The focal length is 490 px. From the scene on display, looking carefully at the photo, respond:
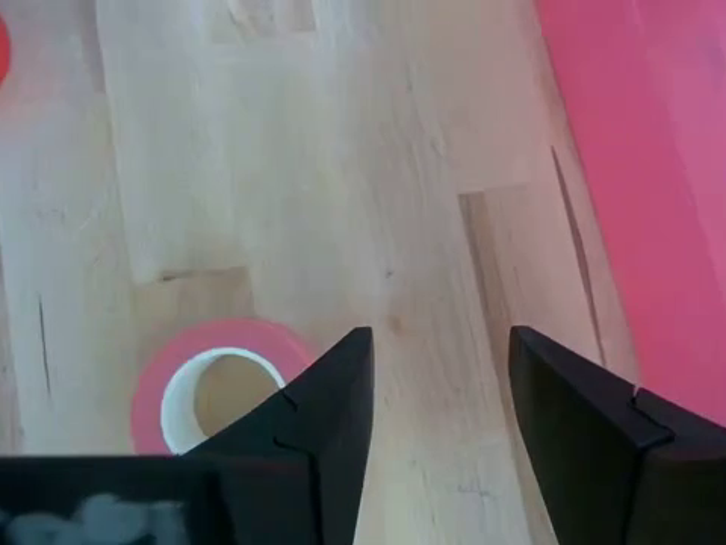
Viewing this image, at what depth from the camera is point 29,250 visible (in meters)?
0.20

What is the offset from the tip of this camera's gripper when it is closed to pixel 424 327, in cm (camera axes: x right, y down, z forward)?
(0.4, 0.3, 8.3)

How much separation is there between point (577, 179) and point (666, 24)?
84 mm

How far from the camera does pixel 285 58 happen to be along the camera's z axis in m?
0.20

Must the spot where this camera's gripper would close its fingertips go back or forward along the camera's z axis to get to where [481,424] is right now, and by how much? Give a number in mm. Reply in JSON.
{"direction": "forward", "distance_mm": 78}

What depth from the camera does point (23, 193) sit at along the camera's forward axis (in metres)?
0.20

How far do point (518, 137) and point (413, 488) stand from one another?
0.477 feet

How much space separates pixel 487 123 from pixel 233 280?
12.0 cm

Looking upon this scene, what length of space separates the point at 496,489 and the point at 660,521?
0.445ft

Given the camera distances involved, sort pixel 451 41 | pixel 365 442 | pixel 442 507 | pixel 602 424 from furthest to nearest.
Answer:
1. pixel 451 41
2. pixel 442 507
3. pixel 365 442
4. pixel 602 424

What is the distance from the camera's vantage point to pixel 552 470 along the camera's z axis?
91 millimetres

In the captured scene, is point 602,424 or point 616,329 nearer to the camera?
point 602,424

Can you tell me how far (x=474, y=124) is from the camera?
0.20m

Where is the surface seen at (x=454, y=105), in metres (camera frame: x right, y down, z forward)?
(0.038, -0.069, 0.201)

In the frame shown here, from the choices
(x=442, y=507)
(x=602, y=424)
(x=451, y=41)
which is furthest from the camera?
(x=451, y=41)

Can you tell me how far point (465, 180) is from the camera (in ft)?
0.65

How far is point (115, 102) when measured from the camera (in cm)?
20.3

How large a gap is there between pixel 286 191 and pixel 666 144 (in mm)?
160

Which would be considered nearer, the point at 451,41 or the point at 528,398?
the point at 528,398

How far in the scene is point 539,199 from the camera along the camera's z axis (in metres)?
0.20

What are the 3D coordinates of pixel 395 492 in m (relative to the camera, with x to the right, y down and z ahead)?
(0.013, 0.083, 0.184)

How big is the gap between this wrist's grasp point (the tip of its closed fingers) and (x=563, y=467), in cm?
3.2

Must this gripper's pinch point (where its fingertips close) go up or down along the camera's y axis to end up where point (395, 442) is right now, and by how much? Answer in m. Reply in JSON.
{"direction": "down", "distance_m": 0.046}

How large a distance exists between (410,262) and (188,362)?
0.09m

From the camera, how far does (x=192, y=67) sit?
20.4 cm

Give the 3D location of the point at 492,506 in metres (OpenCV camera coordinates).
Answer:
(0.049, 0.089, 0.183)

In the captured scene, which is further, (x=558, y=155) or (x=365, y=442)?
(x=558, y=155)
